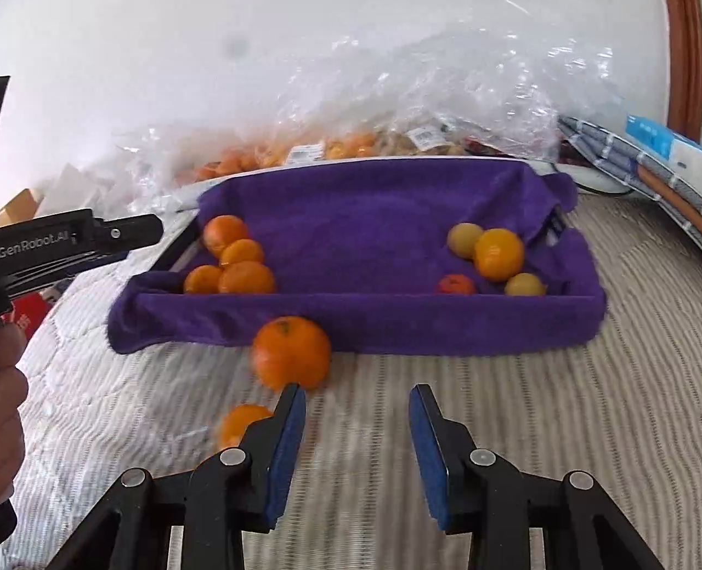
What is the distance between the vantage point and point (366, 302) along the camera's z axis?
0.177m

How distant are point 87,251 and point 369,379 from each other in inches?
6.24

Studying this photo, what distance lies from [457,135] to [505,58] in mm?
117

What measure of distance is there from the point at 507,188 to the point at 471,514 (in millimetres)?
290

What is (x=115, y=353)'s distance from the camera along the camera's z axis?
224 mm

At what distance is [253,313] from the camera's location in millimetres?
195

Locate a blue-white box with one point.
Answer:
(679, 165)

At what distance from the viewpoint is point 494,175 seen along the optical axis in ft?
0.973

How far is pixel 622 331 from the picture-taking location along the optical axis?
170 mm

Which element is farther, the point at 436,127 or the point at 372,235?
the point at 436,127

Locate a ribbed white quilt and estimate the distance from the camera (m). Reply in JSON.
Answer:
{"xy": [514, 428], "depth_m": 0.143}

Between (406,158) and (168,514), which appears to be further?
(406,158)

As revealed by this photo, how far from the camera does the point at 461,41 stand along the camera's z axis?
0.331 meters

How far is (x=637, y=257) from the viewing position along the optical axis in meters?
0.219

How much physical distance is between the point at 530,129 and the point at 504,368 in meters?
0.275

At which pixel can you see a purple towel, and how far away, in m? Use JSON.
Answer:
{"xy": [366, 214], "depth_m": 0.309}

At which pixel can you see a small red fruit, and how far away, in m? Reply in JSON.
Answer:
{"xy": [455, 284], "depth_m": 0.197}

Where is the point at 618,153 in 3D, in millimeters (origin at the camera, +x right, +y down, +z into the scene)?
(280, -146, 253)

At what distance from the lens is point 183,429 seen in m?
0.171

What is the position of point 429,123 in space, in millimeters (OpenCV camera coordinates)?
(94, -200, 374)

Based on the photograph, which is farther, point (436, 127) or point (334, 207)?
point (436, 127)
